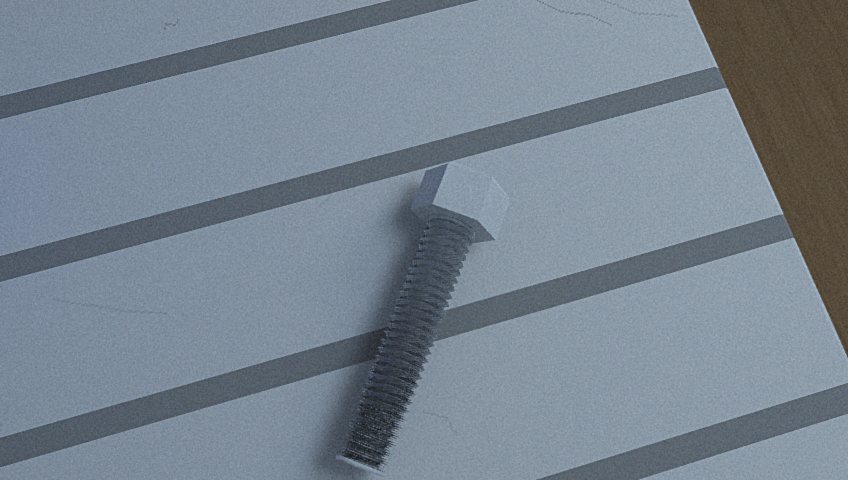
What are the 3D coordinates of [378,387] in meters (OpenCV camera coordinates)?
(-0.013, 0.043, 0.229)

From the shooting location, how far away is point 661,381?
9.73 inches

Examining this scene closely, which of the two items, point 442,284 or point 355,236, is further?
point 355,236

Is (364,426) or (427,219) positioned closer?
(364,426)

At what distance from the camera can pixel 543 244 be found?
0.260 meters

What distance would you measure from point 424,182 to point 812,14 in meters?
1.215

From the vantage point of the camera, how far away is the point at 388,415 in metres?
0.226

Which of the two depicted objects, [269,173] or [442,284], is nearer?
[442,284]

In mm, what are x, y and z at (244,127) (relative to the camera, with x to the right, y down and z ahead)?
(-62, -39, 270)

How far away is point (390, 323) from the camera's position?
236mm

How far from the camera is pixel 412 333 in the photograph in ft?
0.756

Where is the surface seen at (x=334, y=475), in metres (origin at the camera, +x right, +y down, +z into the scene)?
(-0.027, 0.072, 0.238)

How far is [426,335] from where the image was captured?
236 mm

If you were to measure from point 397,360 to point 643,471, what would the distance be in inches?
3.28

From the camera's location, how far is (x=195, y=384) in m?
0.245

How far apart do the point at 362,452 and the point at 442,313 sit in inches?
1.86

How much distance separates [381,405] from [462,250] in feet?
0.176

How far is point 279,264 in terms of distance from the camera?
0.841 feet

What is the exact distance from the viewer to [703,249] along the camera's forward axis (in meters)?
0.260

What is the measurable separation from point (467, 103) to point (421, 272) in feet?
0.228

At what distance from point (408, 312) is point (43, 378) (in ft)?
0.384
